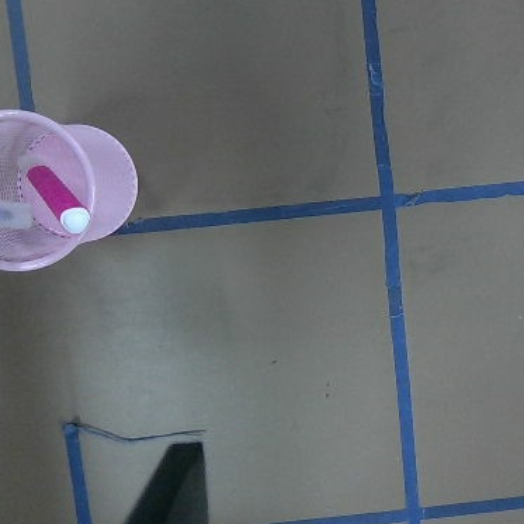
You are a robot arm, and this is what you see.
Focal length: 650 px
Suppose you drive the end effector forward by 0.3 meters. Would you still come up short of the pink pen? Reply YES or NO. NO.
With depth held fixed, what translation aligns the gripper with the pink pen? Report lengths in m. Left by 0.163 meters and up by 0.038 meters.
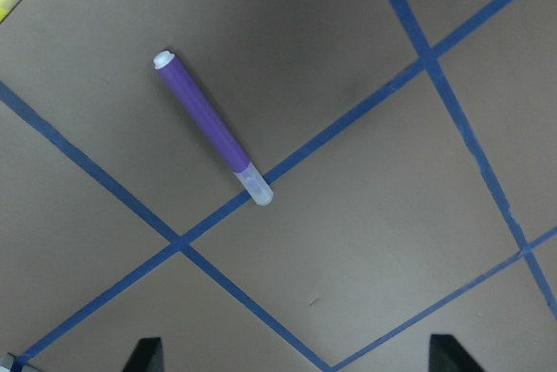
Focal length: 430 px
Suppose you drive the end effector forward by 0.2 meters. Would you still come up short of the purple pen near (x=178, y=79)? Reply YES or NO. NO.
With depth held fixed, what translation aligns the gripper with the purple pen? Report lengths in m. Left by 0.066 meters and up by 0.114 meters.
